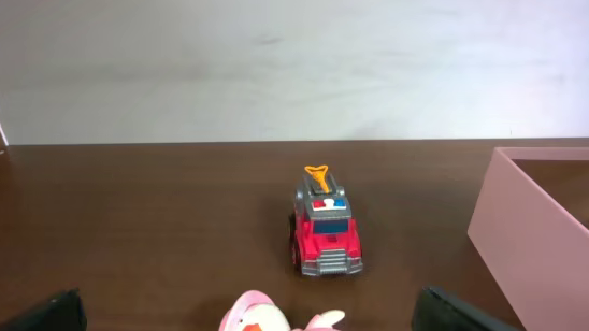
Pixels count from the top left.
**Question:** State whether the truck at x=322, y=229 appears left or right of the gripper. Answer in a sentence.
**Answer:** Aligning the TCP with the truck at x=322, y=229 requires a shift to the right.

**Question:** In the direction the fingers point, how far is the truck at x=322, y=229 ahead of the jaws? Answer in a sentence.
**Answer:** Looking down the gripper's axis, the fingertips are behind the truck at x=322, y=229 by 205 millimeters.

